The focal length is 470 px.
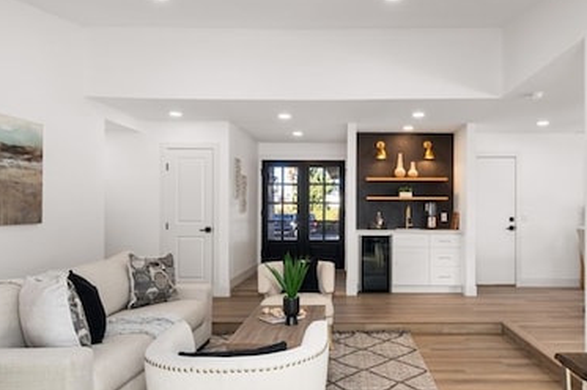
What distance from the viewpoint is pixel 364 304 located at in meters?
5.73

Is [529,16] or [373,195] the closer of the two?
[529,16]

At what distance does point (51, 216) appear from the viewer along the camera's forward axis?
4.63 m

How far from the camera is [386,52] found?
478 cm

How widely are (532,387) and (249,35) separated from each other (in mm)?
4122

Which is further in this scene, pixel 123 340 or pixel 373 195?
pixel 373 195

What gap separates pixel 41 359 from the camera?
8.15ft

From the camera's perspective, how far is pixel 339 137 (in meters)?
7.85

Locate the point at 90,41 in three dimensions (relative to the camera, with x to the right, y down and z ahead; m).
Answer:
(-2.01, -1.54, 5.10)

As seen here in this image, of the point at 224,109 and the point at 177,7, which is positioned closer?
the point at 177,7

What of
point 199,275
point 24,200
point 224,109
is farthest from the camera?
point 199,275

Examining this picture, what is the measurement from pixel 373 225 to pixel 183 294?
3526mm

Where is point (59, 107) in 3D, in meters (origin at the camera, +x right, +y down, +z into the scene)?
(-2.18, -0.81, 4.78)

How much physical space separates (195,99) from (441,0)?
8.69 ft

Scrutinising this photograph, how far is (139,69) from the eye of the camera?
5.07 meters

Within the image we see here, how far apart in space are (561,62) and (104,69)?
430 centimetres

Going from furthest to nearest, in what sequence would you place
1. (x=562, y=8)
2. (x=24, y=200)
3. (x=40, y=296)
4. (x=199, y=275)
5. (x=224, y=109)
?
(x=199, y=275) → (x=224, y=109) → (x=24, y=200) → (x=562, y=8) → (x=40, y=296)

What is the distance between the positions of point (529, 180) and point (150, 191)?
5594 millimetres

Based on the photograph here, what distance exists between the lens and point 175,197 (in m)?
6.78

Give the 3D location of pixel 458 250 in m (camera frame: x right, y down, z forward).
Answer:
(2.31, 0.78, 6.33)

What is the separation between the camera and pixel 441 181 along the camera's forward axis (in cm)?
687

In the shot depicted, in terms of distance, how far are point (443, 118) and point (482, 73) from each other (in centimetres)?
115

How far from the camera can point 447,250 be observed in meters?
6.36
